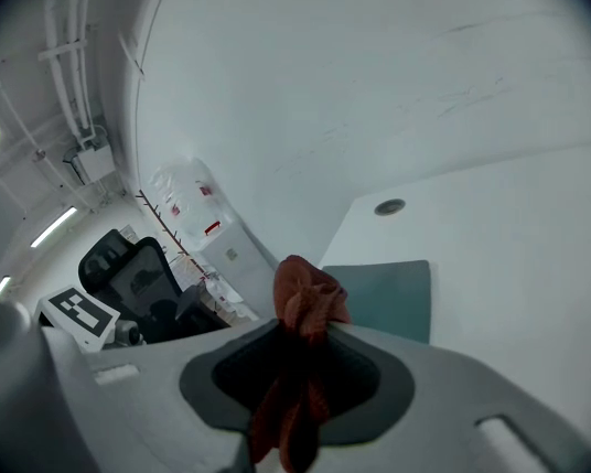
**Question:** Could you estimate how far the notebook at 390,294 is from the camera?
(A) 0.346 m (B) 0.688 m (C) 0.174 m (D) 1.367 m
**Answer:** (C) 0.174 m

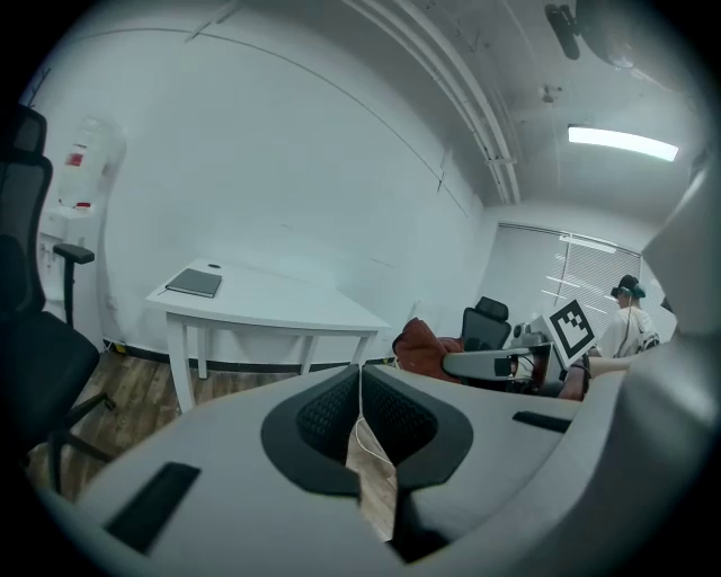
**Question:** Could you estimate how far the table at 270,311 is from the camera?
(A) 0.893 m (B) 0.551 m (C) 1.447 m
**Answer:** (B) 0.551 m

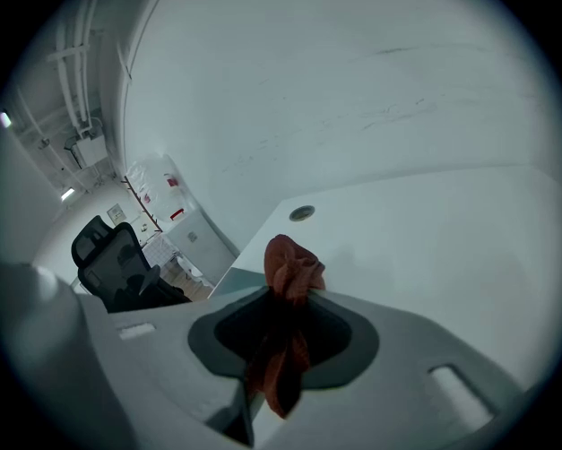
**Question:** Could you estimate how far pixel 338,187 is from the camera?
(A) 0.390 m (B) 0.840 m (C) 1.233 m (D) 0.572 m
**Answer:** (A) 0.390 m

